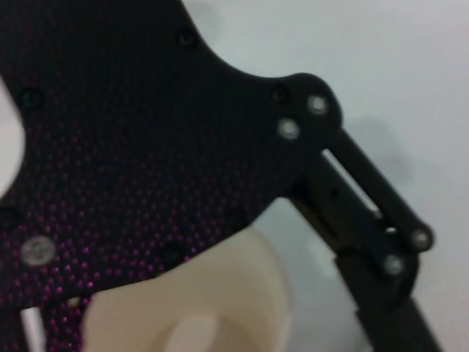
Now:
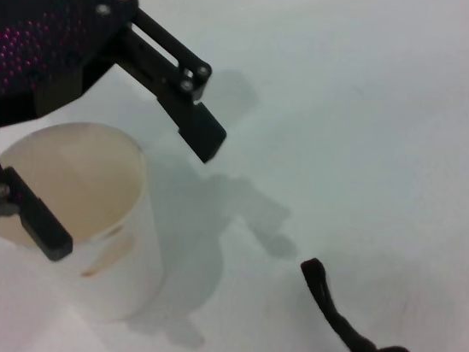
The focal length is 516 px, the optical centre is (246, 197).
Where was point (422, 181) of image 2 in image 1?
out of view
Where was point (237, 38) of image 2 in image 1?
[355, 51]
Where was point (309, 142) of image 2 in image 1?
[444, 210]
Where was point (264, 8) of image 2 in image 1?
[390, 14]
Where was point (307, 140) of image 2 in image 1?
[441, 207]
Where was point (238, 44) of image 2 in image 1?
[356, 59]
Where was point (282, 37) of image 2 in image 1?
[411, 56]
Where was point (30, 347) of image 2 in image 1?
out of view
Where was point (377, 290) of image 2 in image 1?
out of view
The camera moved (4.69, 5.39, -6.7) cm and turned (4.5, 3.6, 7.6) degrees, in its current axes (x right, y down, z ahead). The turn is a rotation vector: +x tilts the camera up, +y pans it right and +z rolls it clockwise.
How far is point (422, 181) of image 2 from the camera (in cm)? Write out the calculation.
Match in image 1: out of view, so can't triangulate
Depth ≈ 32.4 cm
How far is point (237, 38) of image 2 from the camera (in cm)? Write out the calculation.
Match in image 1: (355, 51)
Lens distortion: small
Without the rotation = (355, 51) rotated by (-4.5, -3.6, -7.6) degrees = (303, 84)
Shift in x = 303 - 237 = 66 px
Pixels from centre = 303 - 246 = 57 px
Depth = (focal length × move right - pixels from centre × move ahead) / shift = (516 × 4.69 - 57 × (-6.7)) / 66 = (2420.04 - (-381.9)) / 66 = 2801.94 / 66 = 42.5 cm
